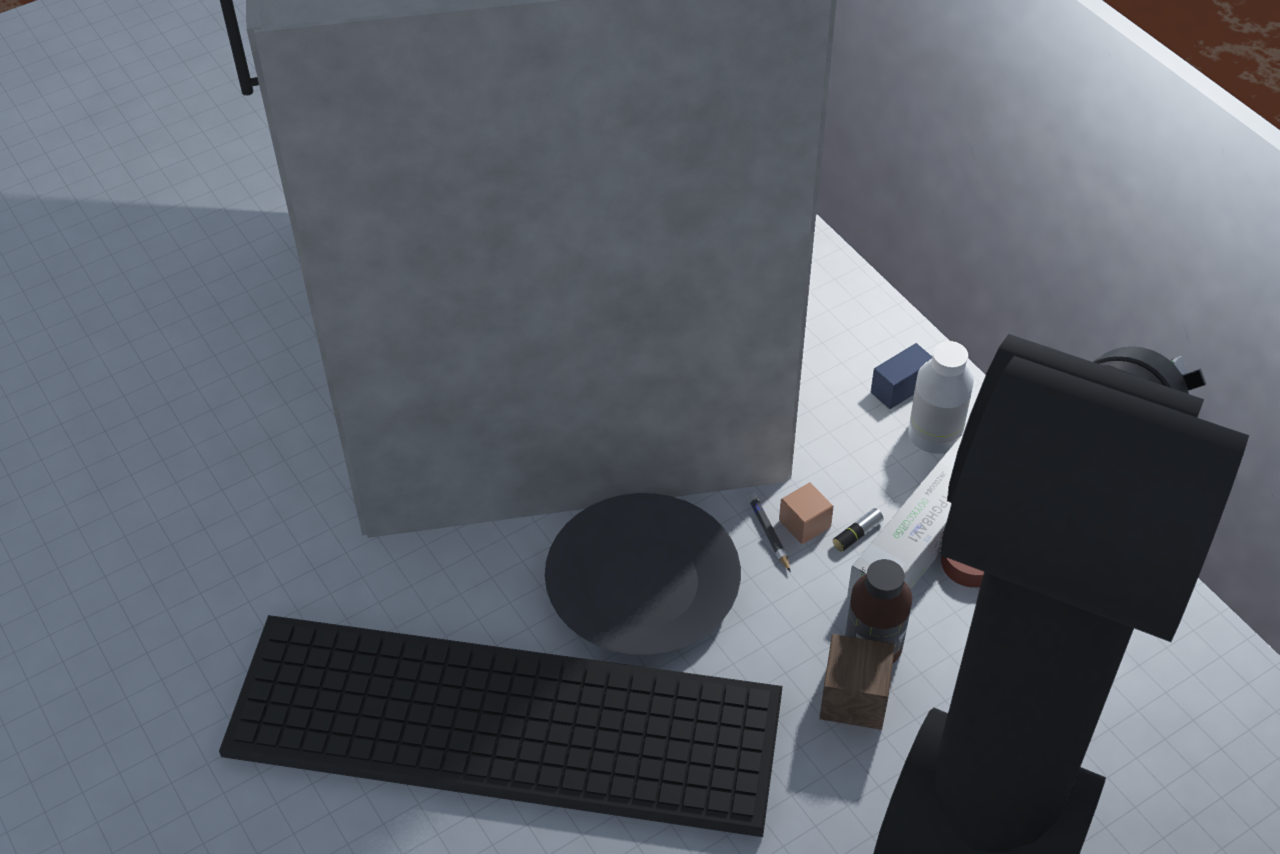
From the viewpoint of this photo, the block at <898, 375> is 5 feet away.
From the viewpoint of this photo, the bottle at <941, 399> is 5 feet away.
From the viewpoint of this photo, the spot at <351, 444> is 5 feet away.
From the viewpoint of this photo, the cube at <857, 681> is 4 feet away.
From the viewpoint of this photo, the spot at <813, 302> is 5 feet away.
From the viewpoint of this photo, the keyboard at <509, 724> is 4 feet away.
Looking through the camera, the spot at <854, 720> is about 4 feet away.
